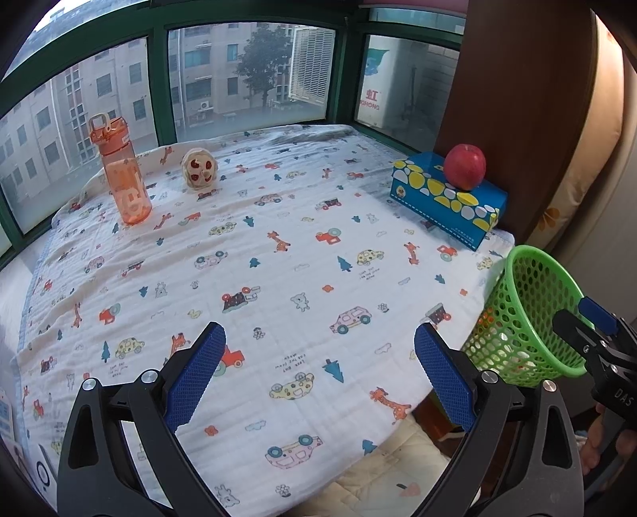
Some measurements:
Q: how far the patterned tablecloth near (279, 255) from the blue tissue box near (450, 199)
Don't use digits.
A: thirty-one centimetres
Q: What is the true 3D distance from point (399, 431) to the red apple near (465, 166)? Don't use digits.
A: forty-four centimetres
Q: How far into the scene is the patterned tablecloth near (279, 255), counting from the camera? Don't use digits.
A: thirty-seven centimetres
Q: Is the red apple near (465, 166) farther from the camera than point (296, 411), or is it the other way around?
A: the red apple near (465, 166)
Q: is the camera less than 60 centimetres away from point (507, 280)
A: yes
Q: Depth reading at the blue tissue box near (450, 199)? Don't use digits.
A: thirty-nine centimetres
